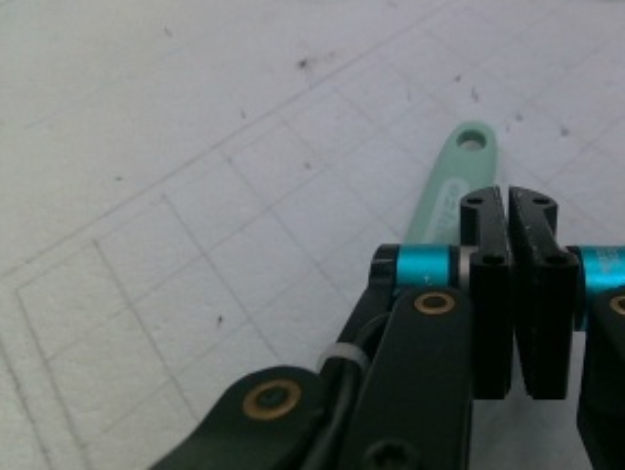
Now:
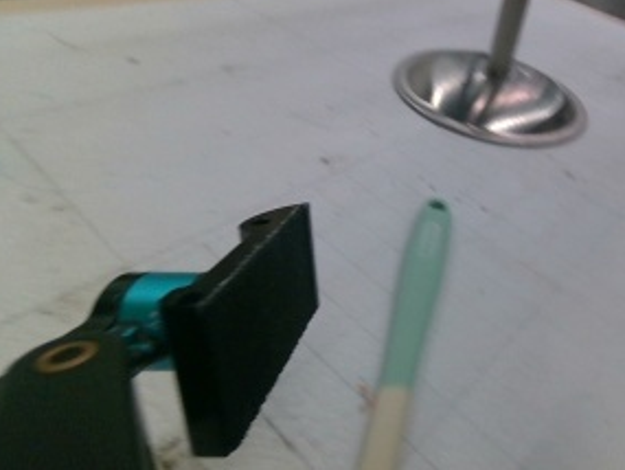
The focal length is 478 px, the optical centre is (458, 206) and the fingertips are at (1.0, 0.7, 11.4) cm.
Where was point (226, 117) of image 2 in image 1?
[171, 7]
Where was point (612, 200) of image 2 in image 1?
out of view
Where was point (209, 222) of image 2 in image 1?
[114, 198]
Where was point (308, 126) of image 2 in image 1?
[287, 5]
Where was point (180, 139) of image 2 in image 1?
[101, 54]
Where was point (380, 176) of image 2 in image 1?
[388, 83]
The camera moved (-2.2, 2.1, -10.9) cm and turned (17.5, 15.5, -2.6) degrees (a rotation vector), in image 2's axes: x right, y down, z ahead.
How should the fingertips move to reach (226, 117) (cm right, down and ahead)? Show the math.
In image 1: (171, 7)
Lens distortion: small
Corrected for the turn = (171, 7) rotated by (-17.5, -15.5, 2.6) degrees = (3, 122)
Parallax in x = 3 - 226 = -223 px
Pixels from centre = 3 - 458 = -455 px
Depth = (focal length × move right - pixels from centre × move ahead) / parallax = (478 × (-2.2) - (-455) × (-10.9)) / (-223) = (-1051.6 - 4959.5) / (-223) = -6011.1 / (-223) = 27.0 cm
Right of the camera = (x - centre x) × depth / focal length = (226 - 458) × 27.0 / 478 = -13.1 cm
Down from the camera = (y - centre y) × depth / focal length = (117 - 206) × 27.0 / 478 = -5.0 cm
From the fingertips = (right, down, depth) - fingertips = (-13.1, -5.0, 27.0) - (1.0, 0.7, 11.4) = (-14.1, -5.7, 15.6) cm
Is that point where the fingertips would close? no
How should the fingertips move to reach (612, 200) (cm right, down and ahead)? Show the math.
In image 1: out of view, so can't triangulate
Depth by eye ≈ 28.7 cm
Right of the camera = (x - centre x) × depth / focal length = (612 - 458) × 28.7 / 478 = 9.2 cm
Down from the camera = (y - centre y) × depth / focal length = (200 - 206) × 28.7 / 478 = -0.4 cm
From the fingertips = (right, down, depth) - fingertips = (9.2, -0.4, 28.7) - (1.0, 0.7, 11.4) = (8.2, -1.1, 17.3) cm
Is that point where the fingertips would close? no
